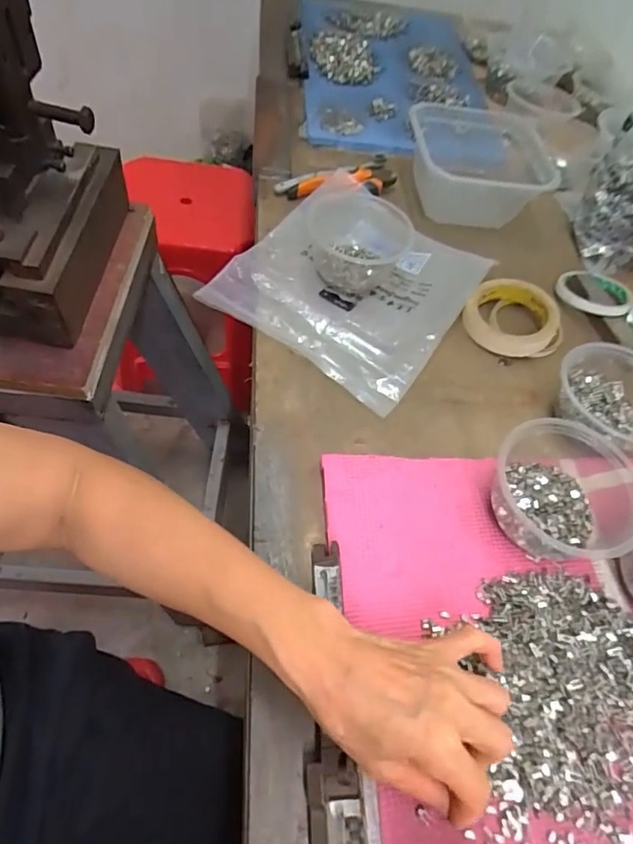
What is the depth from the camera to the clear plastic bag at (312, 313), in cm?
56.2
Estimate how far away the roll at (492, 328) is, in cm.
56.3
